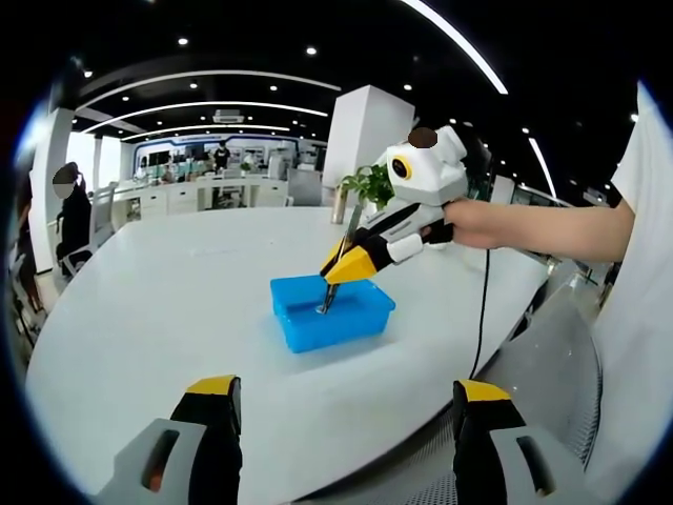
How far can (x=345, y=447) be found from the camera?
172mm

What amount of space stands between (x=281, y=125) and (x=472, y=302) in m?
5.47

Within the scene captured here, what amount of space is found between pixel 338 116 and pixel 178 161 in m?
3.61

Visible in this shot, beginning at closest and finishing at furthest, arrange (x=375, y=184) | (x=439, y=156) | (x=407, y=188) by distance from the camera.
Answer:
1. (x=439, y=156)
2. (x=407, y=188)
3. (x=375, y=184)

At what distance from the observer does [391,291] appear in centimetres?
48.0

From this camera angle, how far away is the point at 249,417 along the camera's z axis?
7.14 inches

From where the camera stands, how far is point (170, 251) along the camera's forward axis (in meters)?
0.47

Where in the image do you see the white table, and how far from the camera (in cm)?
(180, 305), 30.6 cm

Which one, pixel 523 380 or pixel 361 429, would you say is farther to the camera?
pixel 523 380

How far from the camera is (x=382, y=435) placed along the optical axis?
18.9 centimetres

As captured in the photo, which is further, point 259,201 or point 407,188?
point 259,201

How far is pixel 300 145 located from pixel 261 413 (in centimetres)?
553.3

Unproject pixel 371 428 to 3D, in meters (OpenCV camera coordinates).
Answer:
(0.023, 0.166, 0.196)

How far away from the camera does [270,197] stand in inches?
98.53

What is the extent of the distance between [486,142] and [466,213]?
4.67 metres

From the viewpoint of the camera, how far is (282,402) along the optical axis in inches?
8.23

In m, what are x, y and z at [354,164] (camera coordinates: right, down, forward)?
(0.062, -1.488, 2.778)

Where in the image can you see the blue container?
(331, 311)

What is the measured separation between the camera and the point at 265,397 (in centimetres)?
21.0
